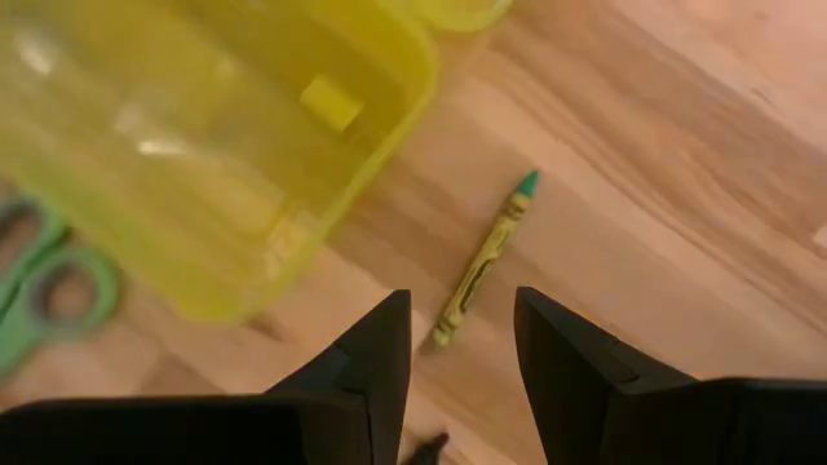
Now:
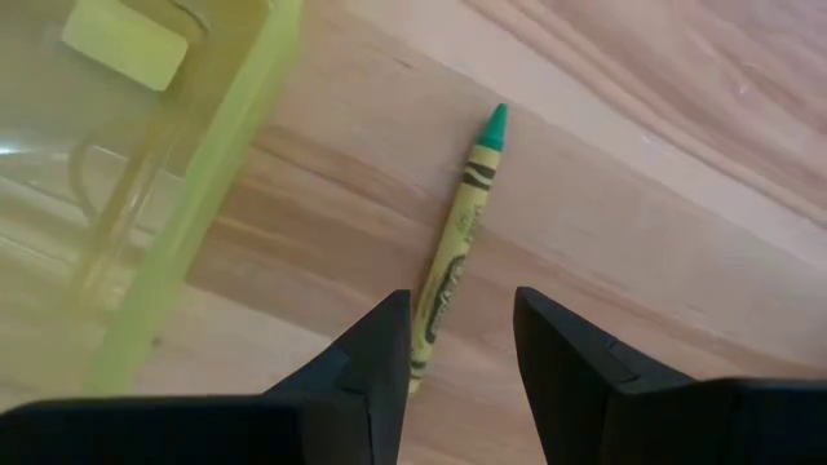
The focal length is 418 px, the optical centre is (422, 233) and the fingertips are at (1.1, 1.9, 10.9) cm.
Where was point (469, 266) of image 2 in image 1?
[496, 268]
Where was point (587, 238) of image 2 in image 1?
[582, 266]
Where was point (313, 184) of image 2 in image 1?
[410, 197]
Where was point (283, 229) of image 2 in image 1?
[387, 221]
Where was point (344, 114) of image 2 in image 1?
[436, 159]
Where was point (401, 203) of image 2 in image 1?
[460, 220]
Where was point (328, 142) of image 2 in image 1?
[424, 174]
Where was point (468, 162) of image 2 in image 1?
[508, 201]
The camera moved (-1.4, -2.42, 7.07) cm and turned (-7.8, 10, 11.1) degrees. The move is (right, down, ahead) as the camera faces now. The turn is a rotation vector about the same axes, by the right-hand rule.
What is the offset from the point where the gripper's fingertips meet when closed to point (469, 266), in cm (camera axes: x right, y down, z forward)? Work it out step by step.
In image 1: (496, 268)
Lens distortion: small
Corrected for the turn = (496, 268) rotated by (7.8, -10, -11.1) degrees = (422, 203)
Shift in y = 203 - 266 = -63 px
Pixels from centre = 203 - 233 = -30 px
Depth = (focal length * move down - pixels from centre * move ahead) / shift = (418 * (-2.42) - (-30) * 7.07) / (-63) = (-1011.56 - (-212.1)) / (-63) = -799.46 / (-63) = 12.7 cm
Right of the camera = (x - centre x) * depth / focal length = (469 - 422) * 12.7 / 418 = 1.4 cm
Down from the camera = (y - centre y) * depth / focal length = (266 - 233) * 12.7 / 418 = 1.0 cm
Offset = (right, down, depth) - fingertips = (1.4, 1.0, 12.7) - (1.1, 1.9, 10.9) = (0.3, -0.9, 1.8) cm
Would closing now pinch that exact spot? no
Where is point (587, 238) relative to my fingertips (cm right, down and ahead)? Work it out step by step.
In image 1: (582, 266)
Lens distortion: small
Corrected for the turn = (582, 266) rotated by (7.8, -10, -11.1) degrees = (501, 186)
Shift in x = 501 - 587 = -86 px
Pixels from centre = 501 - 422 = 79 px
Depth = (focal length * move right - pixels from centre * move ahead) / shift = (418 * (-1.4) - 79 * 7.07) / (-86) = (-585.2 - 558.53) / (-86) = -1143.73 / (-86) = 13.3 cm
Right of the camera = (x - centre x) * depth / focal length = (587 - 422) * 13.3 / 418 = 5.2 cm
Down from the camera = (y - centre y) * depth / focal length = (238 - 233) * 13.3 / 418 = 0.2 cm
Offset = (right, down, depth) - fingertips = (5.2, 0.2, 13.3) - (1.1, 1.9, 10.9) = (4.1, -1.7, 2.4) cm
Would closing now pinch that exact spot? no
